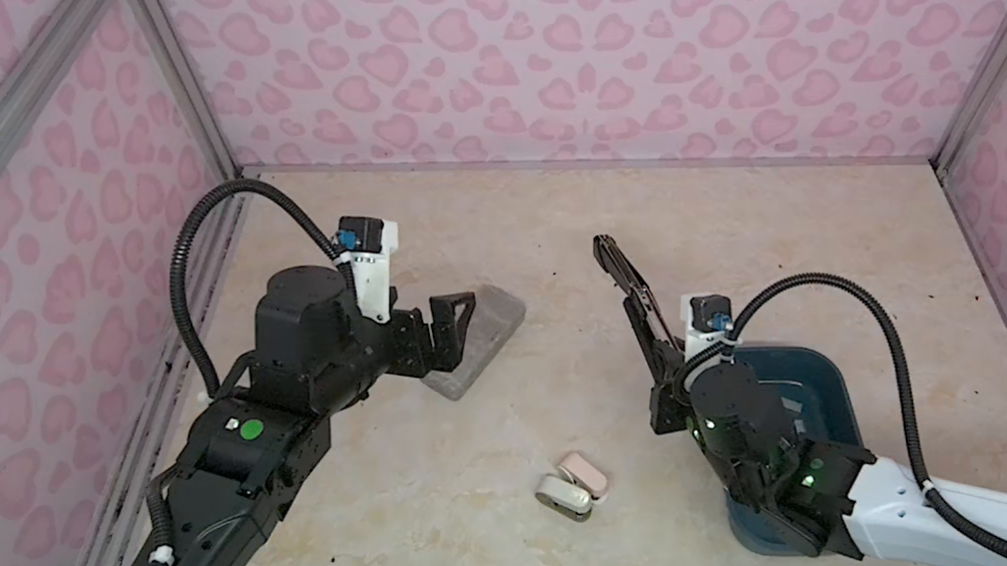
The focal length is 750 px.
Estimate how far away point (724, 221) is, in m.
1.17
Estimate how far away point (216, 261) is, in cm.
114.5
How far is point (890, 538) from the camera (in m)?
0.56
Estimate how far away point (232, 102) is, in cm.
116.7
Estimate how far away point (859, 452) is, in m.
0.61
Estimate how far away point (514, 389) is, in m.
0.98
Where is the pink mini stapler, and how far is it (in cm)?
(580, 470), 87.7 cm
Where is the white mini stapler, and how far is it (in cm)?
(558, 494), 86.0 cm
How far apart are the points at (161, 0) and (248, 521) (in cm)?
80.6
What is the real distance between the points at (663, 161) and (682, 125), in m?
0.07
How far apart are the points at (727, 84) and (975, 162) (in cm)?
42.9
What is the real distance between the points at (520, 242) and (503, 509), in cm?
40.6
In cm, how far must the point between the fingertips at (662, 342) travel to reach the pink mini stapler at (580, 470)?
18.9
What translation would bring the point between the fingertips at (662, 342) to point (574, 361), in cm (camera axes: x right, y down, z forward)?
-9.0, 5.2, 18.2
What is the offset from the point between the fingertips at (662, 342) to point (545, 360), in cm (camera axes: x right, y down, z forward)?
-12.9, 5.2, 18.7
